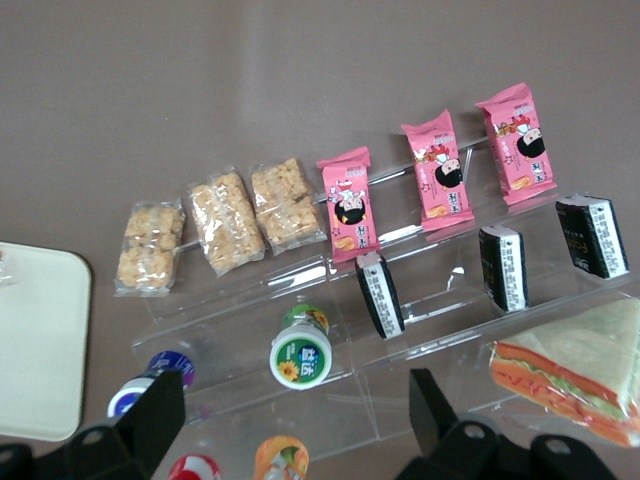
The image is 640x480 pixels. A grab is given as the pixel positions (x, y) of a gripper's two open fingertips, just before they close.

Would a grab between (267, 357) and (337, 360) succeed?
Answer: Yes

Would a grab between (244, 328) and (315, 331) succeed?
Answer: No

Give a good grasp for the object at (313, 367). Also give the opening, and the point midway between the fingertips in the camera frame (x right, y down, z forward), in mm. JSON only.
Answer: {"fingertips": [[263, 342], [341, 354]], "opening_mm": 76, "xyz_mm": [-21, 104, 372]}

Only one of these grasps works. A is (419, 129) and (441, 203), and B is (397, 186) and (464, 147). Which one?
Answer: B

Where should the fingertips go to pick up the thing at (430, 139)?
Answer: [[403, 194], [465, 176]]

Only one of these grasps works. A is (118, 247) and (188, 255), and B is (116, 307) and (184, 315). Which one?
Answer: A

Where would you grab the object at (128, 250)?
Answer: [[118, 246], [188, 253]]

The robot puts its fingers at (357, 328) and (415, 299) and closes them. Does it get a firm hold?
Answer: Yes

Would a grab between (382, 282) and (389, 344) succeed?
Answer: No

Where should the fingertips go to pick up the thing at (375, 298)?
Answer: [[353, 299], [402, 283]]

